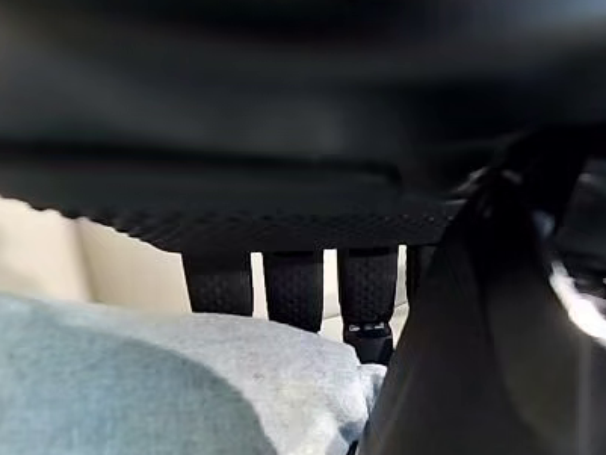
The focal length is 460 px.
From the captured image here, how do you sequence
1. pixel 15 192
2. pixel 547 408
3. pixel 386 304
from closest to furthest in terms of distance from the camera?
pixel 547 408 < pixel 15 192 < pixel 386 304

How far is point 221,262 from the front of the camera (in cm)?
11.7

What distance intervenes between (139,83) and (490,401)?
5.6 centimetres

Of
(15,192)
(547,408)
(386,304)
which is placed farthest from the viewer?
(386,304)

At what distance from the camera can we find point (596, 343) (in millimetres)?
46

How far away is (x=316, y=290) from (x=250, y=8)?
0.086 metres

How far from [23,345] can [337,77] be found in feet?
0.356

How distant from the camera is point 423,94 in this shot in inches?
2.19

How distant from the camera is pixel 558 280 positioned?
5.1 centimetres

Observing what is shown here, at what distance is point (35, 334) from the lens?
0.389 ft

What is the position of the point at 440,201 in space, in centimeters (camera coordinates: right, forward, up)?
(2.2, 7.3, 0.4)

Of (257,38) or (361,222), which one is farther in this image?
(361,222)

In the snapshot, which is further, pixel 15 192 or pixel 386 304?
pixel 386 304

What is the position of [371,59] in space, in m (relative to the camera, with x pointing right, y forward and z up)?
(0.007, 0.052, 0.018)

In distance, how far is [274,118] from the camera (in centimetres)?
5.9

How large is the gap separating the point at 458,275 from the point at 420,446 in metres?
0.026

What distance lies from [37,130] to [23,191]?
0.015m

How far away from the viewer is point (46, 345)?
4.58 inches

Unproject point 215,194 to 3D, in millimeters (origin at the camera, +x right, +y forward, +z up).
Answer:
(-13, 71, 5)

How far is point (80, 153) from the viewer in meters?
0.064

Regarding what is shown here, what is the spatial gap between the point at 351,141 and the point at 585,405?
1.65 inches

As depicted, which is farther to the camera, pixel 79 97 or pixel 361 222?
pixel 361 222

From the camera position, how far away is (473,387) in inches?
2.22
